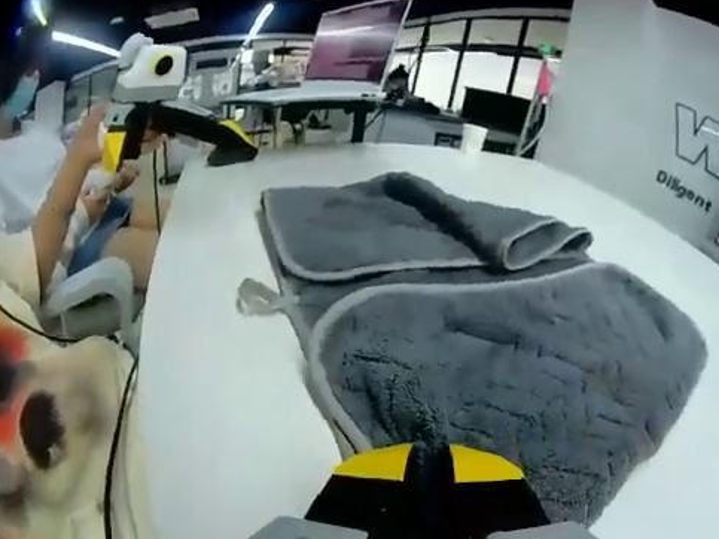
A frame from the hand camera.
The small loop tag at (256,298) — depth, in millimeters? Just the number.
211
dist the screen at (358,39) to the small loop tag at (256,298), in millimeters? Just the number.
679
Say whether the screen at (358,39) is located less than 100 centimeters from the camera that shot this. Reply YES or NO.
YES.
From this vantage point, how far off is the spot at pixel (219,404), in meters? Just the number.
0.138
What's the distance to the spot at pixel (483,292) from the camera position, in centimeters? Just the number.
20.9
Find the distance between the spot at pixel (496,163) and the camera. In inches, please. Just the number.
30.6
